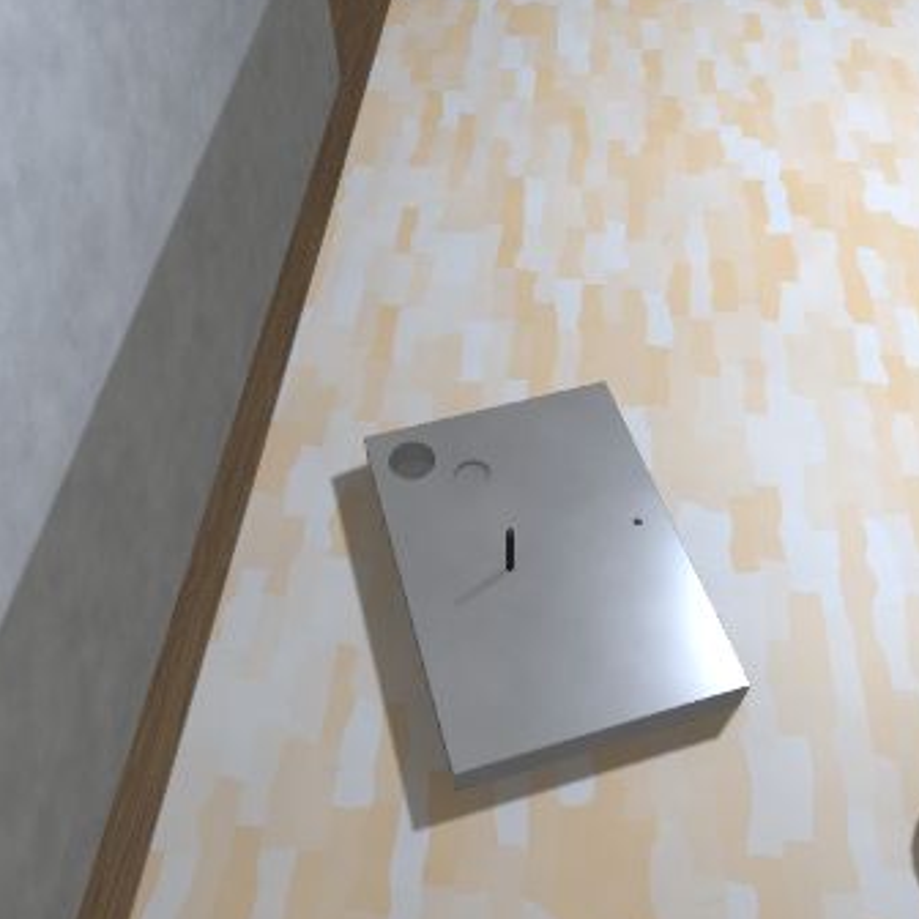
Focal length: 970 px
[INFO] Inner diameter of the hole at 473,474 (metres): 0.018 meters
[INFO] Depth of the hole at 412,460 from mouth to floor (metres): 0.018 meters
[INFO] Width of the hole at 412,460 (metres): 0.025 meters
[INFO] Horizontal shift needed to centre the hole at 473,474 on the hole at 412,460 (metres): 0.034 meters
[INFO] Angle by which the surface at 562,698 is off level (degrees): 0 deg
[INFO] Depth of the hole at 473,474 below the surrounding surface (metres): 0.004 meters
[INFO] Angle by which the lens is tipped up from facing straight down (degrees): 35 deg
